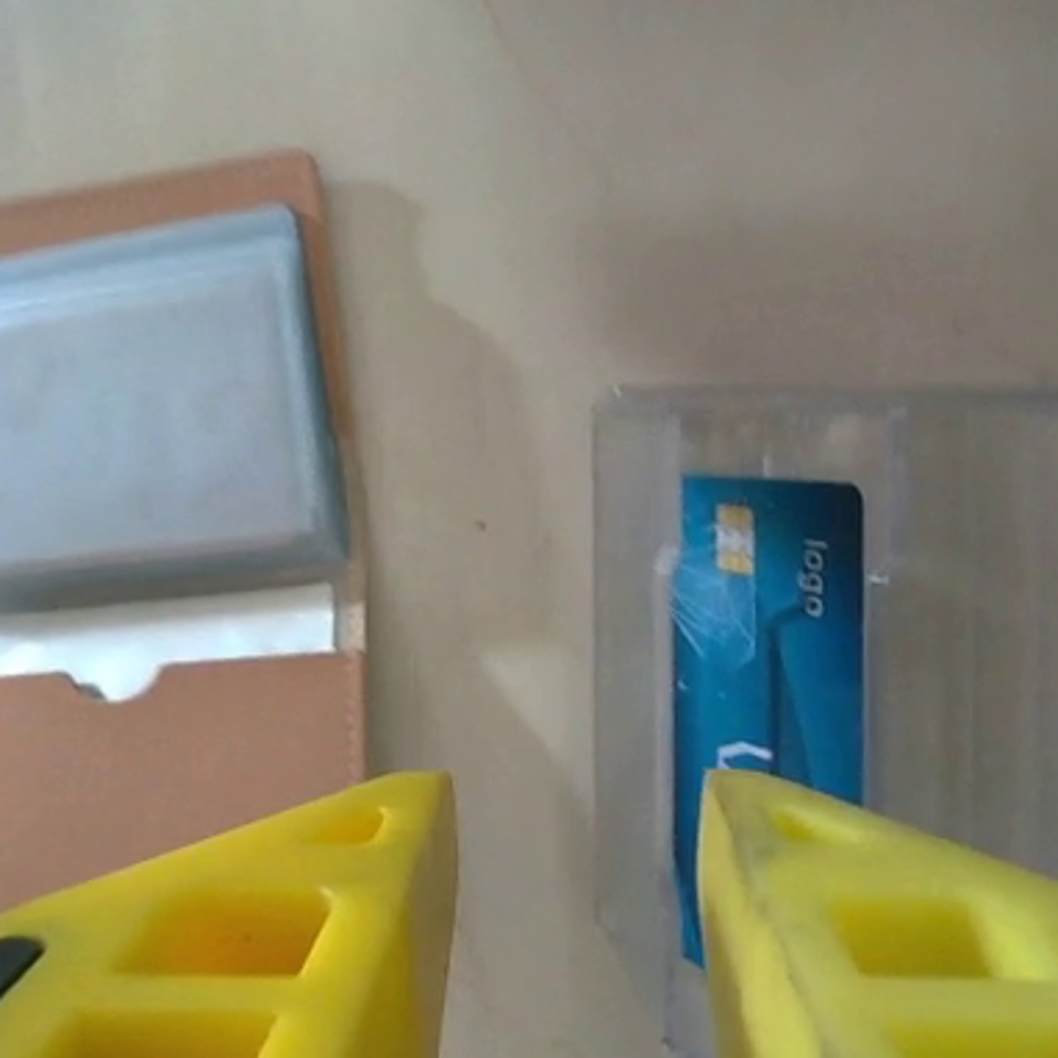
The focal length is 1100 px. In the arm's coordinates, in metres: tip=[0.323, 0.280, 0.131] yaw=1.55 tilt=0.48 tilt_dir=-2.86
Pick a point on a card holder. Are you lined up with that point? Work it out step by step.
Card holder: at (98, 784)
Going straight down, the gripper lands at: (661, 625)
Offset right in the picture ≈ -0.110 m
Offset up in the picture ≈ -0.037 m
Picture right, in the arm's axes = (cos(yaw), sin(yaw)) = (cos(1.55), sin(1.55)) = (0.021, 1.000)
Picture up, in the arm's axes = (-sin(yaw), cos(yaw)) = (-1.000, 0.021)
Move = offset right × picture right + offset up × picture up = -0.110 × (0.021, 1.000) + (-0.037) × (-1.000, 0.021) = (0.035, -0.111) m
Target = tip + move = (0.323, 0.280) + (0.035, -0.111) = (0.358, 0.169) m
Length of the move = √(0.035² + (-0.111)²) = 0.116 m
Lined up (within 0.02 m)? 0.116 ≥ 0.02, so no
